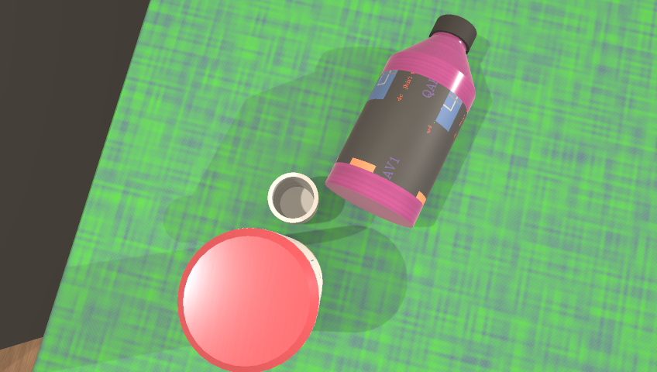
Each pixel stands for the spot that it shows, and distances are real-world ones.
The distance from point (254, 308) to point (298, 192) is 14 centimeters.
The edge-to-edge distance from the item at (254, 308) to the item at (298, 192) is 1 centimeter.
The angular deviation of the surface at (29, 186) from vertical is 0 degrees.
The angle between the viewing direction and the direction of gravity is 8 degrees.
